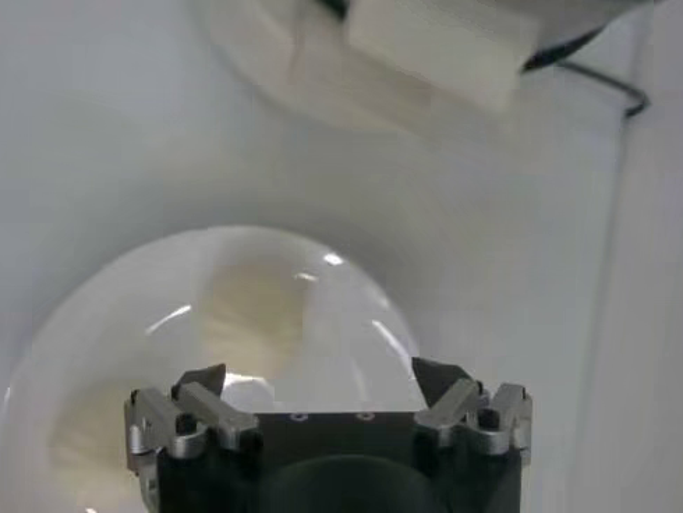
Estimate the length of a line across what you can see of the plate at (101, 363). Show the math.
Physical span ≈ 27.7 cm
Edge pixels: (2, 430), (381, 290)
Span in pixels = √((381 − 2)² + (430 − 290)²) = 404 px
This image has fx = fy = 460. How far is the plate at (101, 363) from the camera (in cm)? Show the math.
Distance from the camera = focal length × physical span / span in pixels = 460 × 27.7 / 404 = 31.5 cm
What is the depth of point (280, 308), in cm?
35.6
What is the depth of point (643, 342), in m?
0.432
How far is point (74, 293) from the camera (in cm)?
29.7
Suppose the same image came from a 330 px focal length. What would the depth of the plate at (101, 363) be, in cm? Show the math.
Distance from the camera = focal length × physical span / span in pixels = 330 × 27.7 / 404 = 22.6 cm
